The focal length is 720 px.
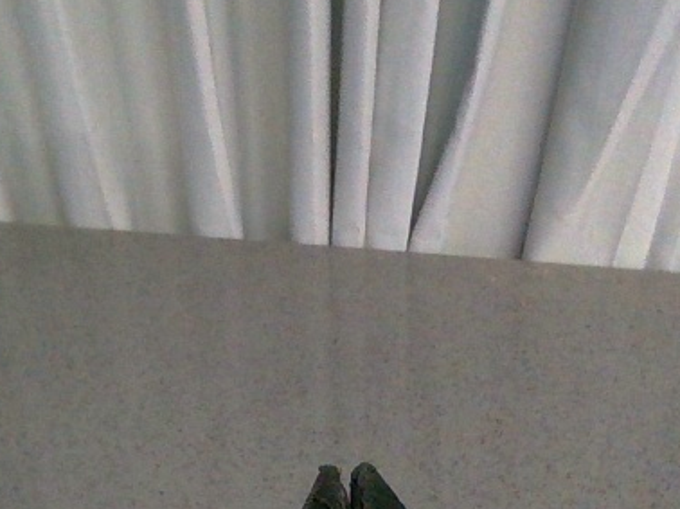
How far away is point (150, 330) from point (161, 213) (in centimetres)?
20.9

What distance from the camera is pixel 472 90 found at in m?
0.584

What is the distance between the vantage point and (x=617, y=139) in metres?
0.578

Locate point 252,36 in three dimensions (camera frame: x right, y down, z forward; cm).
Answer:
(-7.6, -18.5, 62.8)

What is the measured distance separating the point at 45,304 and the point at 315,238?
25.4cm

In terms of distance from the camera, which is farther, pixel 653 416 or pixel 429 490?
pixel 653 416

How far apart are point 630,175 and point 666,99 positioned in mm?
65

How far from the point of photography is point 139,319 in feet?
1.869

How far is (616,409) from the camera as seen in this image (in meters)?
0.475

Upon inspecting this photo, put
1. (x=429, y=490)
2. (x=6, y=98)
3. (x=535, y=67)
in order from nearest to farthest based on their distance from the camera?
(x=429, y=490), (x=535, y=67), (x=6, y=98)

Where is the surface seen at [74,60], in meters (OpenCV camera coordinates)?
(-0.242, -0.177, 0.655)

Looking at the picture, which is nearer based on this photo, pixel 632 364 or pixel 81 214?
pixel 632 364

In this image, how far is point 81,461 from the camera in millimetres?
422

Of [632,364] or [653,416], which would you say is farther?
[632,364]

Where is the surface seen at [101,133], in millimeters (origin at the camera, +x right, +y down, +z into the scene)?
(-232, -117, 695)

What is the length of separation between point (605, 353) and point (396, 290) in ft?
0.564

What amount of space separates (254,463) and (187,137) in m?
0.350

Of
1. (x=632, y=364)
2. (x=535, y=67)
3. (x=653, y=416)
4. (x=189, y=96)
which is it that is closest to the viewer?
(x=653, y=416)

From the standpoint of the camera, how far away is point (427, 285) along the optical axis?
0.622m

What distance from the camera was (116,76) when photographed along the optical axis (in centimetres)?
67.4

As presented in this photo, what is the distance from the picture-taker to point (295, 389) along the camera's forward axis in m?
0.491

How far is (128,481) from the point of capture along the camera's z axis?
0.407 m

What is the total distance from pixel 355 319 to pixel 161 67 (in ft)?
0.960
